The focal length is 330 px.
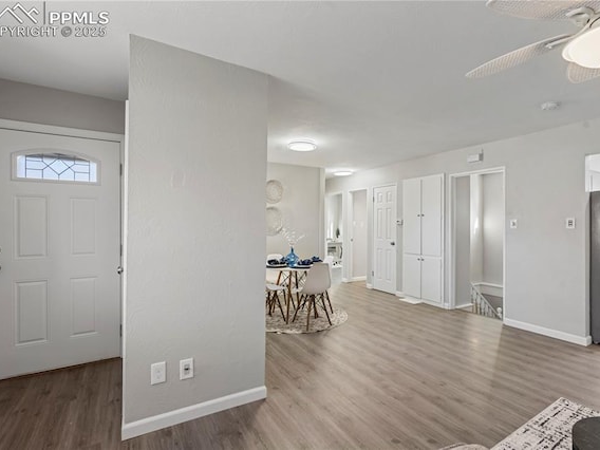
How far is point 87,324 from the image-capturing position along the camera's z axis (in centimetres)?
312

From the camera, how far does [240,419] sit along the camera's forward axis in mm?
2226

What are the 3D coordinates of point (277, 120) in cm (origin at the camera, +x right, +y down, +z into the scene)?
(-25, -119, 375)

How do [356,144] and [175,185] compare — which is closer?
[175,185]

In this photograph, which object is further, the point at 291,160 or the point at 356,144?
the point at 291,160

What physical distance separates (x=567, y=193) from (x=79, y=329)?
531 centimetres

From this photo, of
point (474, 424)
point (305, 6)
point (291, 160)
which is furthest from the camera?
point (291, 160)

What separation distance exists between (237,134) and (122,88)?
128 centimetres

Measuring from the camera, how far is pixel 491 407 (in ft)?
7.52

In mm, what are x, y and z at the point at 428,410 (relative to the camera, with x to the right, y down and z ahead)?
(913, 1314, 2284)

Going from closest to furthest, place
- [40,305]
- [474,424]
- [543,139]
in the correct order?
[474,424]
[40,305]
[543,139]

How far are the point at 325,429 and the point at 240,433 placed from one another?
1.78 ft

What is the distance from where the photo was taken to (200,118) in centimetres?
227

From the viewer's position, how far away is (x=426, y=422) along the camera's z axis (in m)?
2.15

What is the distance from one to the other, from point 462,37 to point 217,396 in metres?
2.87

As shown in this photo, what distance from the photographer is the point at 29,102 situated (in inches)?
113

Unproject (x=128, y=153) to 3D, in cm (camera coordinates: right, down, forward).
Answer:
(-105, -44, 206)

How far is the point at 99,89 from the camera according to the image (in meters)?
2.93

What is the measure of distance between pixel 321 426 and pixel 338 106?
275cm

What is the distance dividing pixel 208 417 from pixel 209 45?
2.47m

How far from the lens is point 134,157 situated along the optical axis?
207 cm

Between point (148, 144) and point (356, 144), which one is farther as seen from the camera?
point (356, 144)

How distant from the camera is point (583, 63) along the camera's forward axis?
1.34 metres
